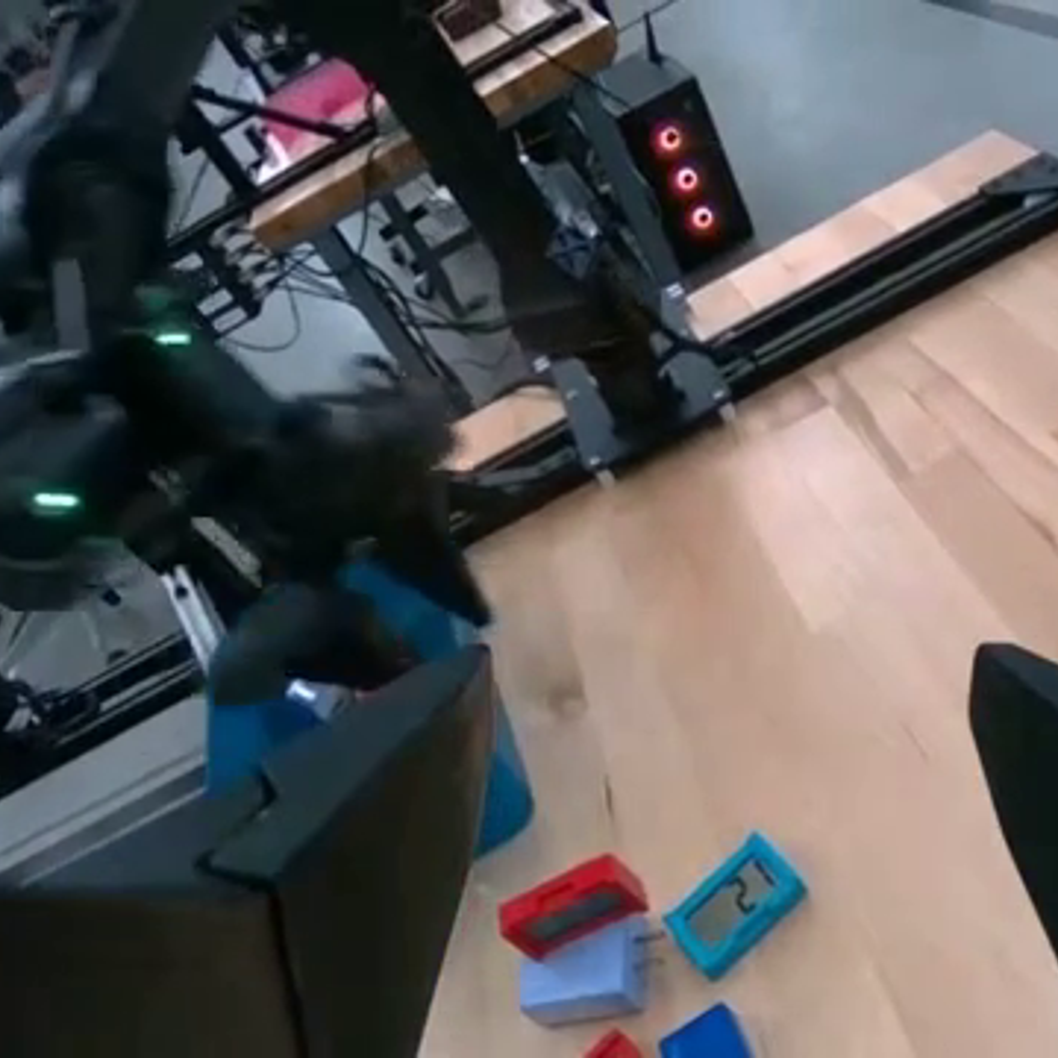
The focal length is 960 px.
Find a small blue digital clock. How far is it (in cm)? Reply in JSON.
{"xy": [750, 894], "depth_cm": 45.7}
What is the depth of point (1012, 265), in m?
0.727
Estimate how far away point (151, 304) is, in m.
0.360
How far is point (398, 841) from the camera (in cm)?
7.7
